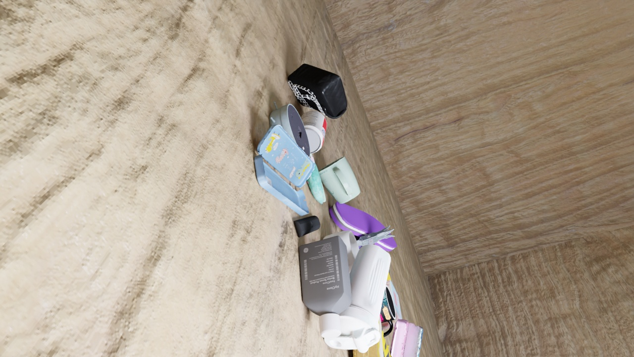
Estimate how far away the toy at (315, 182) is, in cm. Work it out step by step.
Edge pixels: (313, 160), (325, 202)
Physical span across the view: about 10.2 cm
Apparent span = sqrt((325 - 313)^2 + (202 - 160)^2) = 44 px
Focal length: about 450 px
Distance = focal length * physical span / apparent span = 450 * 10.2 / 44 = 104.3 cm
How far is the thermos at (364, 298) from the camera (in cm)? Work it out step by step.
Edge pixels: (364, 245), (350, 349)
Physical span across the view: about 20.7 cm
Apparent span = sqrt((364 - 350)^2 + (349 - 245)^2) = 105 px
Distance = focal length * physical span / apparent span = 450 * 20.7 / 105 = 88.7 cm
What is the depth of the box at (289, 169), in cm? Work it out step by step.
Edge pixels: (256, 150), (308, 208)
Physical span across the view: about 14.9 cm
Apparent span = sqrt((308 - 256)^2 + (208 - 150)^2) = 78 px
Distance = focal length * physical span / apparent span = 450 * 14.9 / 78 = 86.0 cm
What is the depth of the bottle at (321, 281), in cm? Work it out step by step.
Edge pixels: (332, 236), (337, 318)
Physical span across the view: about 14.7 cm
Apparent span = sqrt((337 - 332)^2 + (318 - 236)^2) = 82 px
Distance = focal length * physical span / apparent span = 450 * 14.7 / 82 = 80.7 cm
